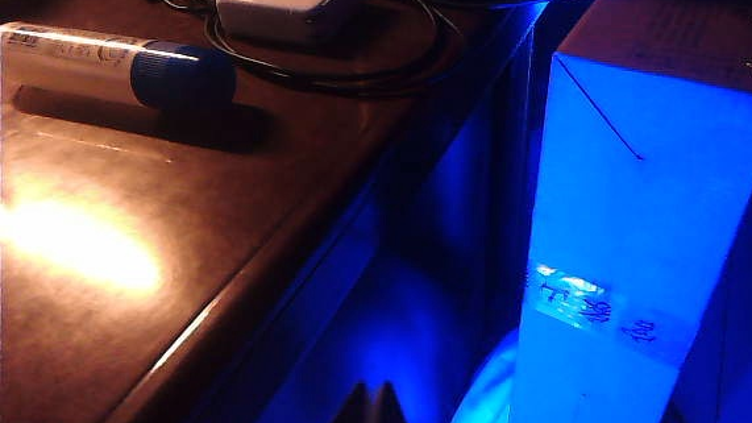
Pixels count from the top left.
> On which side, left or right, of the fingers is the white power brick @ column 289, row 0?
left
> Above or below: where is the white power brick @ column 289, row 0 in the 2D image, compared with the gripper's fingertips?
above
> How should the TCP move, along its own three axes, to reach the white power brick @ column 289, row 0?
3.6 in to the left, 1.5 in down, 13.3 in forward
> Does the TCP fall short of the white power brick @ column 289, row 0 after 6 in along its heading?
yep
